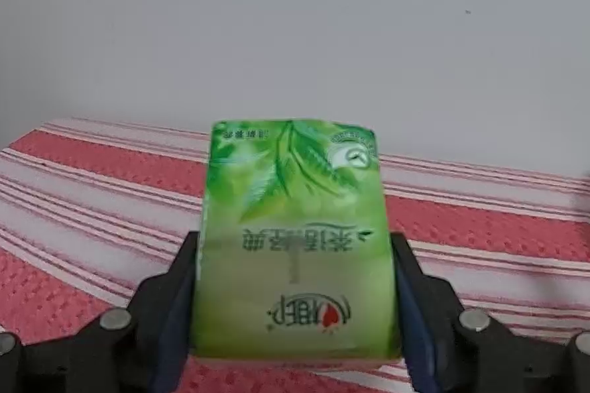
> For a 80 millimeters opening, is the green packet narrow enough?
yes
